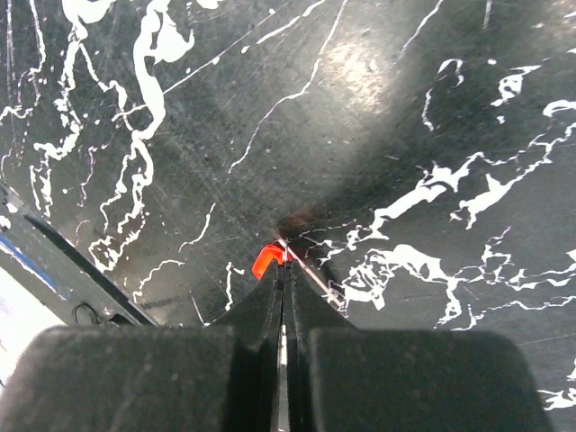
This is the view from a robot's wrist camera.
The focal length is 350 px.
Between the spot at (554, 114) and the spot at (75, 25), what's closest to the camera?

spot at (554, 114)

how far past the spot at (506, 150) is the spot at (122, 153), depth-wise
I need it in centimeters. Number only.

8.0

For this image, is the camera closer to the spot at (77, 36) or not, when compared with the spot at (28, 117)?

Yep.

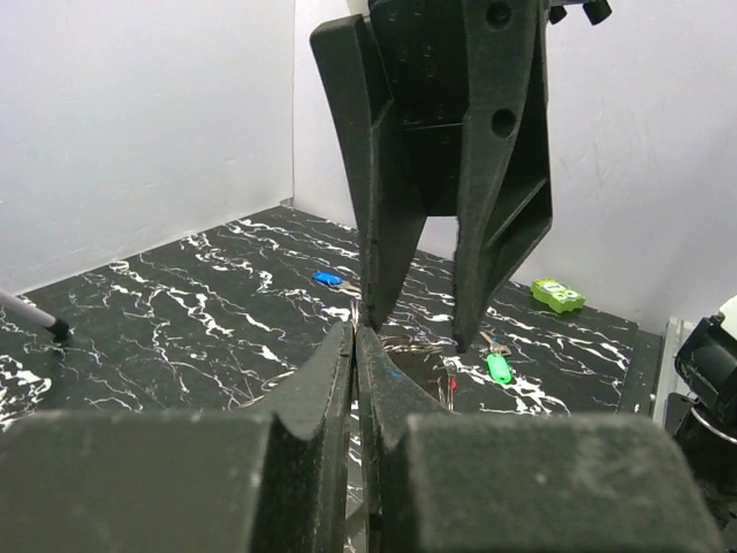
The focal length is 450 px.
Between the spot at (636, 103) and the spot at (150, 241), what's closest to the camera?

spot at (636, 103)

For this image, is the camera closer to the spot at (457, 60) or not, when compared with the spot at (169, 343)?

Yep.

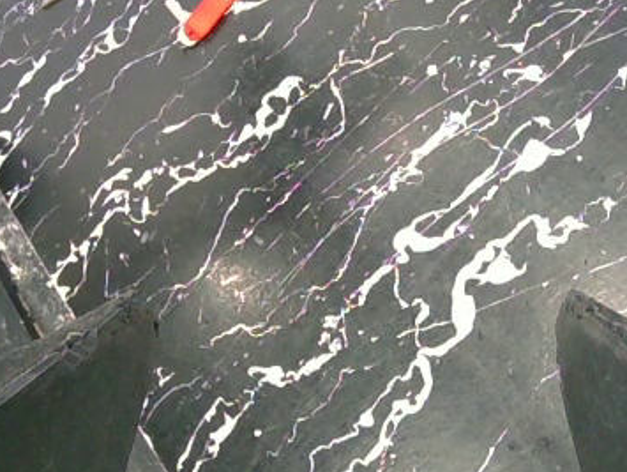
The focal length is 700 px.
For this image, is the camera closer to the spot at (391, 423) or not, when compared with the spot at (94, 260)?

Yep.

